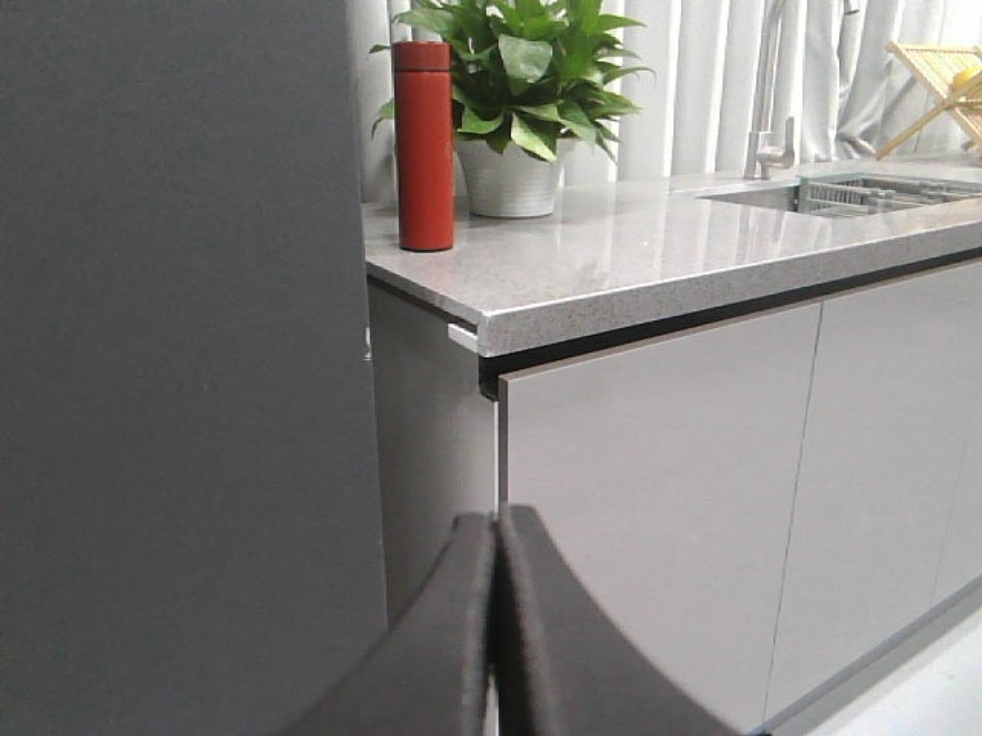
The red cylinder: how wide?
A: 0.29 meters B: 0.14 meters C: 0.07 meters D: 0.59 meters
C
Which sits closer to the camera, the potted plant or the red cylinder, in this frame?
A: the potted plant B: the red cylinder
B
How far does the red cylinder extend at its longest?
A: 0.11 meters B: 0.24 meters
B
